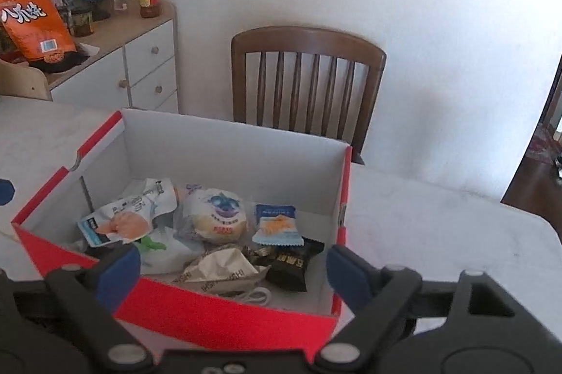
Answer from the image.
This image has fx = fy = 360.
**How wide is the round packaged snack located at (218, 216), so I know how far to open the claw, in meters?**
0.068

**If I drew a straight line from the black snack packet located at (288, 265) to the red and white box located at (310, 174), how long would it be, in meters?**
0.112

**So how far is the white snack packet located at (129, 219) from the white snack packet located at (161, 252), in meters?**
0.048

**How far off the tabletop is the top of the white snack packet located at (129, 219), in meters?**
0.065

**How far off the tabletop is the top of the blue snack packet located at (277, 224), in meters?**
0.046

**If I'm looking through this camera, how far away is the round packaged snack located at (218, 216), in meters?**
0.371

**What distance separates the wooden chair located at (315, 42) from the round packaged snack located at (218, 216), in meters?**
0.769

